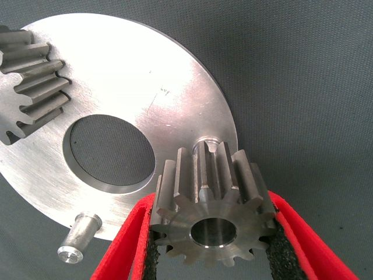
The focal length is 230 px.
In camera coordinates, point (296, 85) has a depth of 9.8 centimetres.
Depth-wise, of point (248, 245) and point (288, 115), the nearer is point (248, 245).
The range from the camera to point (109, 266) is 6.2 centimetres.
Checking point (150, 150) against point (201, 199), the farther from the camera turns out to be point (150, 150).
